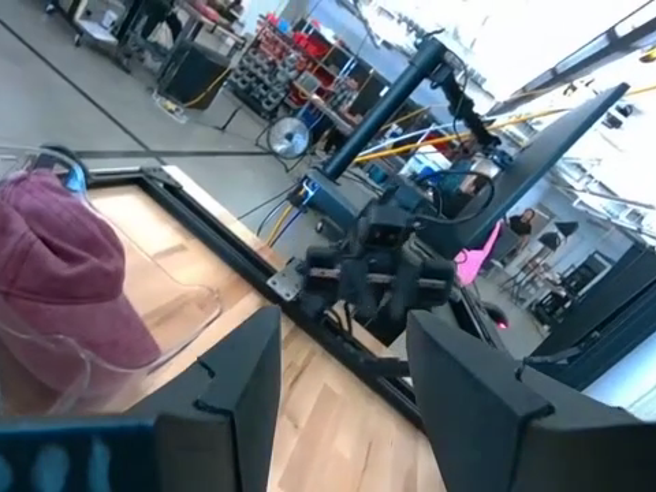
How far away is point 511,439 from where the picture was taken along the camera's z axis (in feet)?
0.21

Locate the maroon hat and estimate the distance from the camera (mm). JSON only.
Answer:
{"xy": [48, 279], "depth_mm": 334}

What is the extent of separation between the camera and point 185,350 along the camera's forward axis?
1.669ft

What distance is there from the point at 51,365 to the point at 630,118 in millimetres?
4845

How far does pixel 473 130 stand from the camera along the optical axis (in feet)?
3.89

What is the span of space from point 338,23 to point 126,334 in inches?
182.30

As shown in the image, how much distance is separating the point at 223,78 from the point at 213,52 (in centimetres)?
27.8

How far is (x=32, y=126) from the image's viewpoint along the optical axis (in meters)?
2.33

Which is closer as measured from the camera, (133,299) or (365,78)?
(133,299)

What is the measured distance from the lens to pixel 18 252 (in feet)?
1.08

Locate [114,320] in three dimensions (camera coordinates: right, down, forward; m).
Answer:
(-0.185, 0.064, 0.372)

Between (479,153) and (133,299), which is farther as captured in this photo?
(479,153)

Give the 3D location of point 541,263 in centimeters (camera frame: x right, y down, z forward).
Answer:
(208.6, 16.8, 439.2)

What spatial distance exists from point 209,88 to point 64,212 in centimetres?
426.8

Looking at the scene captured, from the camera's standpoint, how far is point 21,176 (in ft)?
1.24

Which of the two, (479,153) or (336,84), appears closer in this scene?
(479,153)

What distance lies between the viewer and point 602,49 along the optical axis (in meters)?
2.82

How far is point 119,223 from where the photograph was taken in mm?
621
